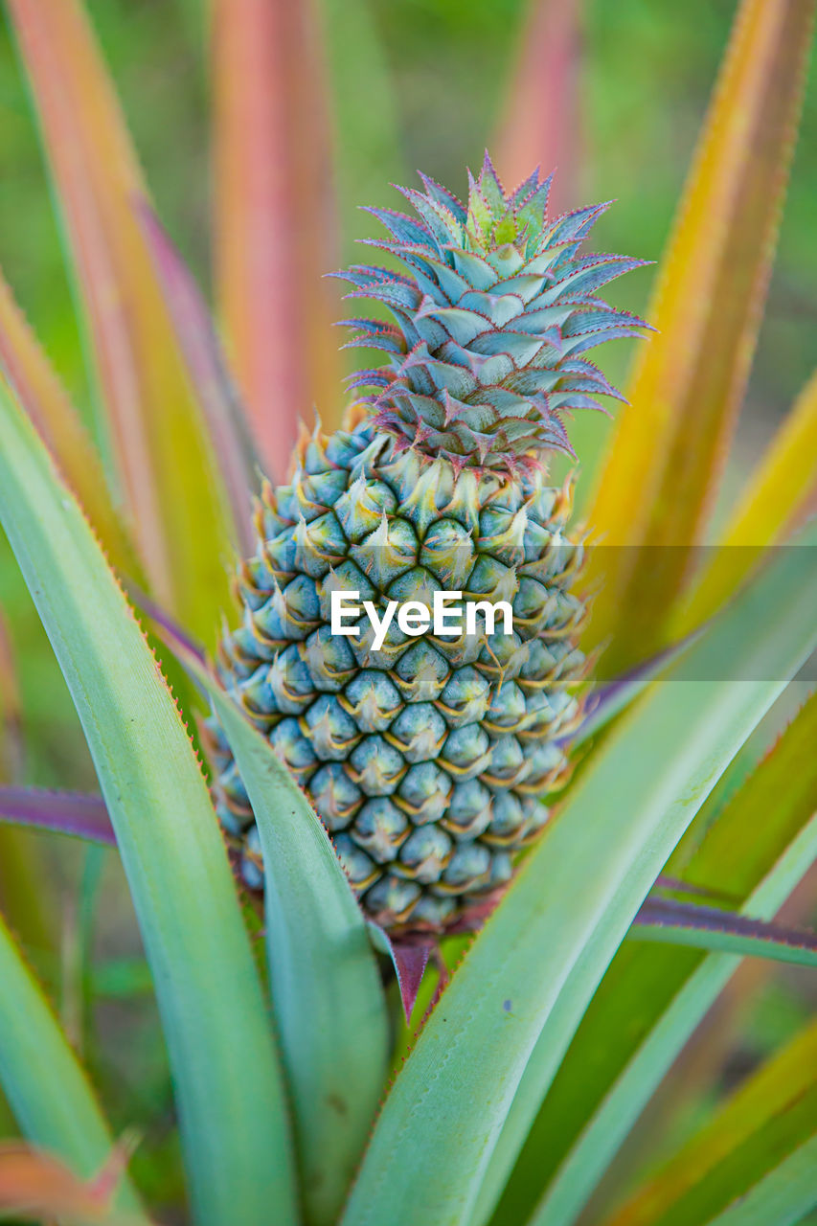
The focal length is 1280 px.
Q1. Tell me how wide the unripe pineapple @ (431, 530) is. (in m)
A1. roughly 0.098 meters

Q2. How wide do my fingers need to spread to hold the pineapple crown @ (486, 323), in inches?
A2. 3.7 inches or so.

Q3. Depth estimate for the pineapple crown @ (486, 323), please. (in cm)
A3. Depth: 37.7 centimeters.

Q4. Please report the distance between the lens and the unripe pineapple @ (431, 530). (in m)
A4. 0.381 meters.

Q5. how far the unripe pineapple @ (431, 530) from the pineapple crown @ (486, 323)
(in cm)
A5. They're about 6.3 centimeters apart.

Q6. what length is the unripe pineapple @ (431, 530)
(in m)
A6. I'd guess 0.236 meters.

